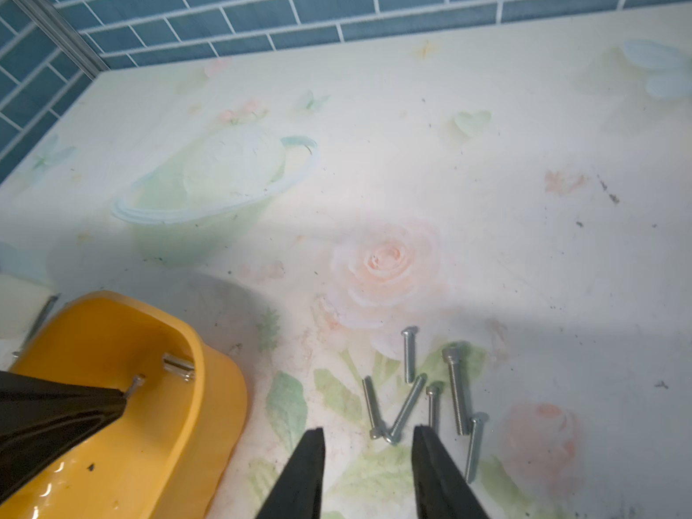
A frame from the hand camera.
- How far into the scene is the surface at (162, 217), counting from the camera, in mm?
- Around 361 millimetres.
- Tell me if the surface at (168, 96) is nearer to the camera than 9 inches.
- No.
